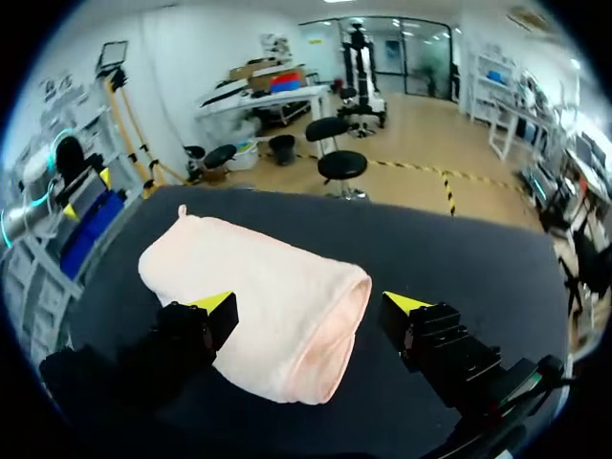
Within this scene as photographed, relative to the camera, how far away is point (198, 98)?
173.7 cm

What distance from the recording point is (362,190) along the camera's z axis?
152.4cm

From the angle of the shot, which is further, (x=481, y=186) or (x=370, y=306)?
(x=481, y=186)

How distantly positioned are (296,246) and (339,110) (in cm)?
244.2

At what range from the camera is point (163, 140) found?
153.0 cm

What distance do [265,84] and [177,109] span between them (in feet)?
3.756

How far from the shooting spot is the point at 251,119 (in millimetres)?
2458

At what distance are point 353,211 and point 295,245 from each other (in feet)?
0.379

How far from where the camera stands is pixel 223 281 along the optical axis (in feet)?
0.841

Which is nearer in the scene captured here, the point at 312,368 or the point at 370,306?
the point at 312,368

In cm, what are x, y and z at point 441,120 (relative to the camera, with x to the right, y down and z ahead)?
(208.5, -171.5, 238.5)

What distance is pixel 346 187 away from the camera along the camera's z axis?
4.605ft

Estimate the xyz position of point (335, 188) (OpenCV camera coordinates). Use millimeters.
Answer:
(184, -291, 1502)

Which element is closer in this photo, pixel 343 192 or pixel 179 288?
pixel 179 288

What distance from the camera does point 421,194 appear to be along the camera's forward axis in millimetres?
1388

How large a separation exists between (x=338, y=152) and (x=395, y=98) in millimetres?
3440

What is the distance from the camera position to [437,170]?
155.1 centimetres

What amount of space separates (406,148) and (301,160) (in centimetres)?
113.5

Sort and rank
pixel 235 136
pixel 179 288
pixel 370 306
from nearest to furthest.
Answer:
pixel 370 306
pixel 179 288
pixel 235 136

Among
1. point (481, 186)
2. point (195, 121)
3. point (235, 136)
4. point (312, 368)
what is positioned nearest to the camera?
point (312, 368)

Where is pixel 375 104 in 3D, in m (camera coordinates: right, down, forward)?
(0.853, -1.623, 2.216)

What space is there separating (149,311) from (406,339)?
0.412 metres

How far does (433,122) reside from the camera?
2325 millimetres
